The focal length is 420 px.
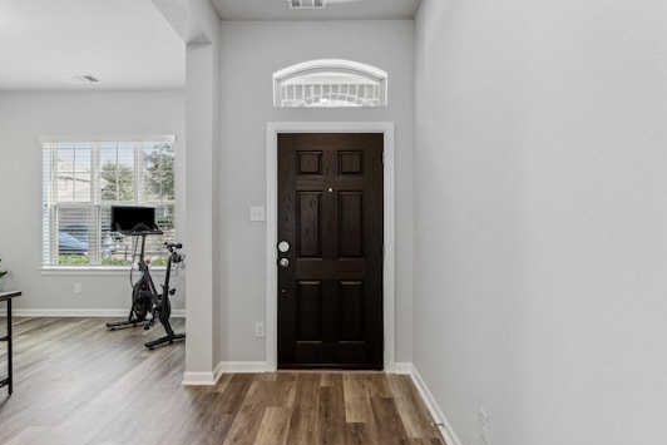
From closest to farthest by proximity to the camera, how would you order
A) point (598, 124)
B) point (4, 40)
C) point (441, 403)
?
point (598, 124) → point (441, 403) → point (4, 40)

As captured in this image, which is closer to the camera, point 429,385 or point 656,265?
point 656,265

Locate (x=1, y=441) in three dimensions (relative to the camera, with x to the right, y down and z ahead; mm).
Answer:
(-1876, 1240, 2234)

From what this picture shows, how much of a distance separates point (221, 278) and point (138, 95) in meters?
3.36

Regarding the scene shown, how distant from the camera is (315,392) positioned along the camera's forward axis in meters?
3.04

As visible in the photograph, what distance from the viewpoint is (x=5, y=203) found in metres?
5.39

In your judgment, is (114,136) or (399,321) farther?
(114,136)

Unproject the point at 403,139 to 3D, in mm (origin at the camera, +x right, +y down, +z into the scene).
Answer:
(576, -690, 3578)

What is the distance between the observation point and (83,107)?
17.8 ft

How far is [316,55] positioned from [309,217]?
1.35 metres

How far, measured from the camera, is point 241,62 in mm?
3519

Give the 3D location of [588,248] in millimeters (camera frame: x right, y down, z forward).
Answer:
(664, 70, 1130)

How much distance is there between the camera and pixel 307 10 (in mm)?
3387

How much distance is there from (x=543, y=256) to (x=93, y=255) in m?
5.73

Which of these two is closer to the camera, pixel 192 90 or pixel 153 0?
pixel 153 0

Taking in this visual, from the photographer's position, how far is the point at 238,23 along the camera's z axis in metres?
3.52

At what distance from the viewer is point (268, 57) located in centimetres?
353

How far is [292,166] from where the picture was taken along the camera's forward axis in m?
3.54

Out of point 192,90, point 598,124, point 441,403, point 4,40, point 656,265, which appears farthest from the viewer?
point 4,40

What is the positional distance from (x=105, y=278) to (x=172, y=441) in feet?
12.5

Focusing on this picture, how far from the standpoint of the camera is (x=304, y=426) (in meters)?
2.51

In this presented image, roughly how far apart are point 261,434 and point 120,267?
394cm

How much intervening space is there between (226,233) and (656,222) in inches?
119
